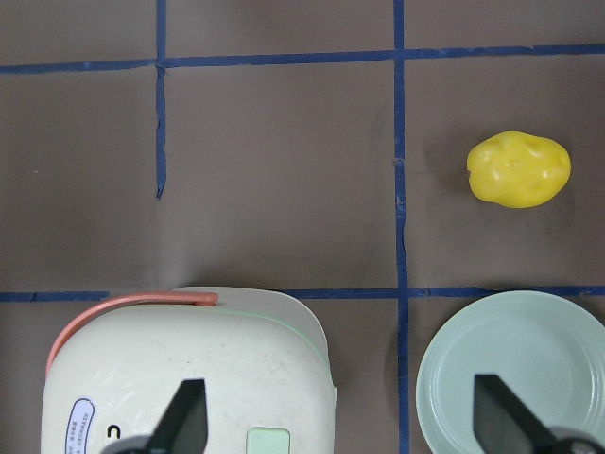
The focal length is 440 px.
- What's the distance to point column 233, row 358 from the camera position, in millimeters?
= 269
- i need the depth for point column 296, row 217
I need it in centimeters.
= 44.7
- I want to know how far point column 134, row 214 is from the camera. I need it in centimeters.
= 45.5
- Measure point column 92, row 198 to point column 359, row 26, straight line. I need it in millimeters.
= 329
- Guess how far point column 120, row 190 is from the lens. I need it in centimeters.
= 45.5
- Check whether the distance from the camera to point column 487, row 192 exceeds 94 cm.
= no
